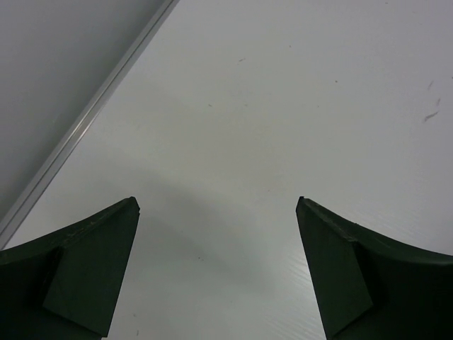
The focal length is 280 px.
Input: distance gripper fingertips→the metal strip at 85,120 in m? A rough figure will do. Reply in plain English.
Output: That's about 0.28 m.
